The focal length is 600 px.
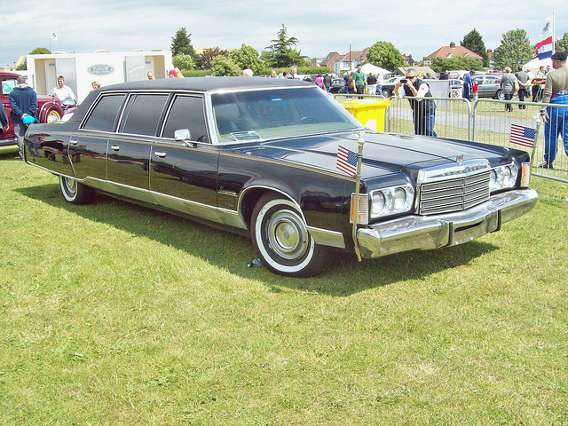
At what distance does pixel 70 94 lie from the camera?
15.9 m

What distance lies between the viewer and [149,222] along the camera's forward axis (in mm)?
7027

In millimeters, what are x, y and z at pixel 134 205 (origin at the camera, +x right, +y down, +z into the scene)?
(-1983, -100, 7914)

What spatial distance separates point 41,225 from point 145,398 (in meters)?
4.36

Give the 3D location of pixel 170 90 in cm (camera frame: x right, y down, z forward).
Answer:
(-117, -126, 618)

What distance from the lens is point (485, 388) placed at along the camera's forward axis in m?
3.21

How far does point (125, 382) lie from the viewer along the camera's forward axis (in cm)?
342

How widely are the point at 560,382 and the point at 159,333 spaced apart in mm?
2486

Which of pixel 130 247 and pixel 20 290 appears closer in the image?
pixel 20 290

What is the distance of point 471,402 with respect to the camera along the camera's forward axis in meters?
3.09

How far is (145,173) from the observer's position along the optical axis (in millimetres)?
6145

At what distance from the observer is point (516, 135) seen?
712 cm

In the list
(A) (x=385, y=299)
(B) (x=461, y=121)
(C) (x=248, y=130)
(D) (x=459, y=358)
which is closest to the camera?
(D) (x=459, y=358)

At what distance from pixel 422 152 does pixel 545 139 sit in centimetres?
475

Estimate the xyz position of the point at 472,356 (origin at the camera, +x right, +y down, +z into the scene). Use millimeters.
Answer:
(1126, 856, 3562)

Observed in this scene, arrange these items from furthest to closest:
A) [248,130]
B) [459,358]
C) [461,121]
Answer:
[461,121] > [248,130] > [459,358]

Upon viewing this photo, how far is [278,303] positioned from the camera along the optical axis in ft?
14.6

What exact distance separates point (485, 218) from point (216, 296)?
2213mm

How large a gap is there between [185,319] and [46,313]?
1.08 metres

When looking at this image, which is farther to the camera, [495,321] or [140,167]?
[140,167]

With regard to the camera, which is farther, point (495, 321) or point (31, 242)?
point (31, 242)

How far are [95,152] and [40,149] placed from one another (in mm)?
1534

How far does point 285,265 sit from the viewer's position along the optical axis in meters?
5.04
